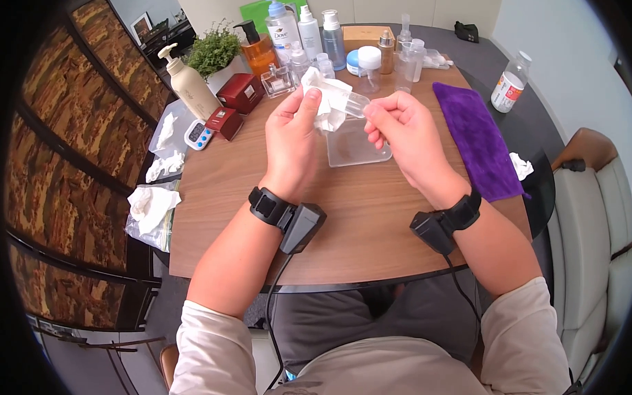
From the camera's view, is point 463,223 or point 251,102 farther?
point 251,102

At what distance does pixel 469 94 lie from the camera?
369 mm

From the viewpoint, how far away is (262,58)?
0.413 metres

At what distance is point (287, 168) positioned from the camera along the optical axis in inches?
10.06

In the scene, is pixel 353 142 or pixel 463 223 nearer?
pixel 463 223

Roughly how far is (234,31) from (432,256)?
657mm

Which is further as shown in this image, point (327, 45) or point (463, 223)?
point (327, 45)

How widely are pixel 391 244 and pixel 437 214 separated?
9.2cm

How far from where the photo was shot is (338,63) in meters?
0.448

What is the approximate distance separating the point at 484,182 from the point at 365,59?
32.6 centimetres

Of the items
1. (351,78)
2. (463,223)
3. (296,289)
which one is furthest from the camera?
(351,78)

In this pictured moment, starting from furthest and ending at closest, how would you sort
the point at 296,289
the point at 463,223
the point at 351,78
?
1. the point at 351,78
2. the point at 296,289
3. the point at 463,223

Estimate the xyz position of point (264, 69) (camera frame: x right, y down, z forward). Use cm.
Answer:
(-13.1, -31.0, 44.0)

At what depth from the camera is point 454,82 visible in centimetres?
39.2

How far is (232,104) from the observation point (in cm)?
43.7

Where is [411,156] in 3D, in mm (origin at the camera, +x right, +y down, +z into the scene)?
(108, -46, 219)

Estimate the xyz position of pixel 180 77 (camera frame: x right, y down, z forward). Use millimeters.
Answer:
(-286, -247, 324)

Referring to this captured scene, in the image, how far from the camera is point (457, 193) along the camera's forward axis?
0.212m

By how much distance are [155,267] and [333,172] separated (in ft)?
4.514

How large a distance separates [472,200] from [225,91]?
0.534 meters

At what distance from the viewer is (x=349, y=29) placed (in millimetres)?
506

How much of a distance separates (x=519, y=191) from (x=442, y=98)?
0.265 metres

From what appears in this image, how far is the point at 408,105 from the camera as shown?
22.7 cm
